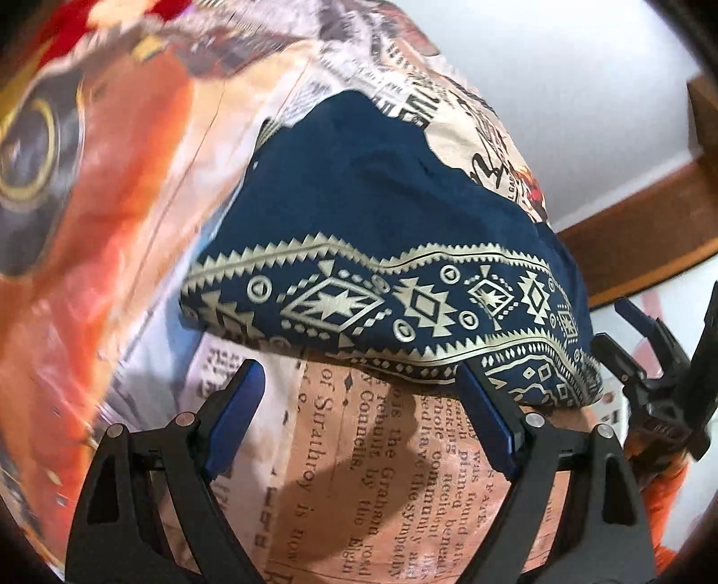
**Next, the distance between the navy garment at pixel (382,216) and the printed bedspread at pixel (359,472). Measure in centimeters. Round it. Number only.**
15

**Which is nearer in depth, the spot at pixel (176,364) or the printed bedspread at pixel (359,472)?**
printed bedspread at pixel (359,472)

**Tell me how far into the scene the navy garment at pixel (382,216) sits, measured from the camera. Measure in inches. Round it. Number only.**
7

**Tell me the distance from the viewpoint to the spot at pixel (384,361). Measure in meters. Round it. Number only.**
0.13

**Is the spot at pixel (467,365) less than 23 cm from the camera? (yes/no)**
Yes

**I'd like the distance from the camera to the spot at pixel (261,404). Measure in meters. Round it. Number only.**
0.13

